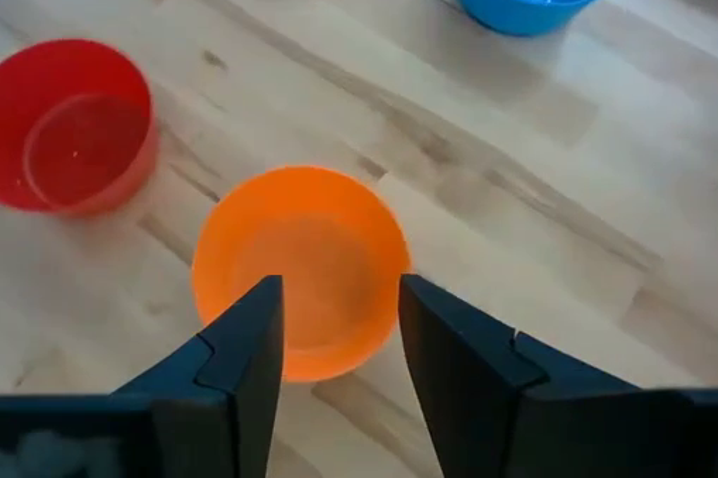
Does hugging the left side of the frame give more or less clearance from the small round blue plastic bowl near (522, 3) than hugging the right side?

More.

Should a person facing the camera turn right to look at the small round blue plastic bowl near (522, 3)?

No.

